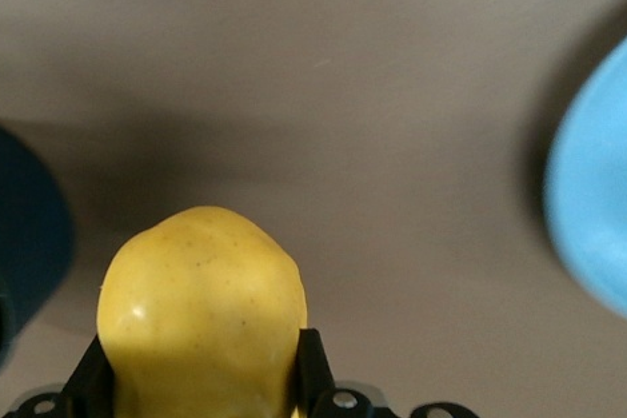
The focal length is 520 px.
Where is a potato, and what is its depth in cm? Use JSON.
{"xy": [199, 323], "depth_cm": 12.8}
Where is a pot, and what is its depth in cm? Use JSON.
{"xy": [11, 230], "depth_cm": 28.8}
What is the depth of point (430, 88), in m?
0.266
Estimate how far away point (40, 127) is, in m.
0.326
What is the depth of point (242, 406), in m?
0.129
